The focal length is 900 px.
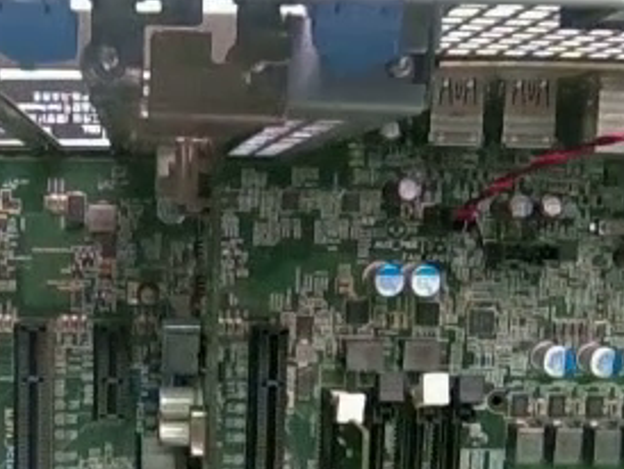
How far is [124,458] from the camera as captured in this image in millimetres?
231

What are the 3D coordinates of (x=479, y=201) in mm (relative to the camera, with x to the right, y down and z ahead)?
(39, -7, 224)

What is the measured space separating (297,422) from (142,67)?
137 millimetres

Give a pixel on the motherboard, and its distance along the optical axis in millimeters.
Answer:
(331, 297), 242 millimeters

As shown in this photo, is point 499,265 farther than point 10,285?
Yes

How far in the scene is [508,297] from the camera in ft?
0.822

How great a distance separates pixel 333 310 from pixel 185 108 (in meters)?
0.124

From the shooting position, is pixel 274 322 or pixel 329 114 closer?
pixel 329 114

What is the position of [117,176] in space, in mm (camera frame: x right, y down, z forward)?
(-51, -15, 231)

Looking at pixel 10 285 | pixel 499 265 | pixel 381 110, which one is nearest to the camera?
pixel 381 110

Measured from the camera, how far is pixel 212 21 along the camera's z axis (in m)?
0.125

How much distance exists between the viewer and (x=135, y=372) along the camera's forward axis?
0.232 m

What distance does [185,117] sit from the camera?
127 mm

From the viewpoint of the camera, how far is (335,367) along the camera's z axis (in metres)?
0.242

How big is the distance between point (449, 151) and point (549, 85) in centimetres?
2.8

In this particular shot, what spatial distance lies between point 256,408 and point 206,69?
129 mm

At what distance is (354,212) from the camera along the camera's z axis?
24.3 cm

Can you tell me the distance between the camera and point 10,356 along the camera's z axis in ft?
0.741
